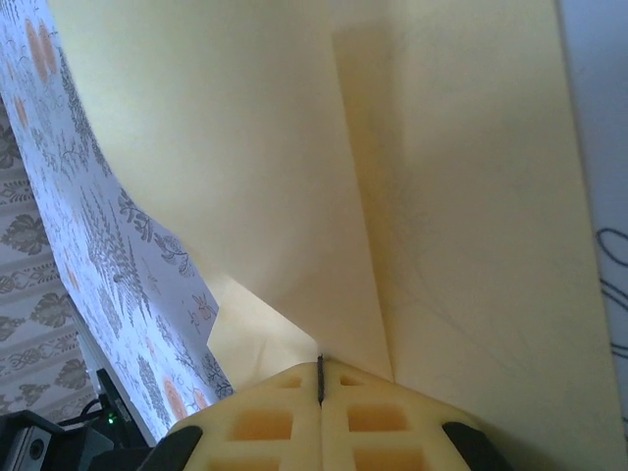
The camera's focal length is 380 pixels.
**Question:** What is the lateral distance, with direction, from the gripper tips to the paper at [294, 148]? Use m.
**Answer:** Close to 0.005 m left.

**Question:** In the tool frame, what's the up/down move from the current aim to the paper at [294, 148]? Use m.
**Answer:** Looks like 0.056 m up.

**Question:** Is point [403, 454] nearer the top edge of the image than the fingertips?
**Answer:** No.

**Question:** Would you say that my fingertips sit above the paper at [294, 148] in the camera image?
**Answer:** No.

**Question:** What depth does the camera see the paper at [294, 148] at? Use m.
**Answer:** 0.073 m or so.

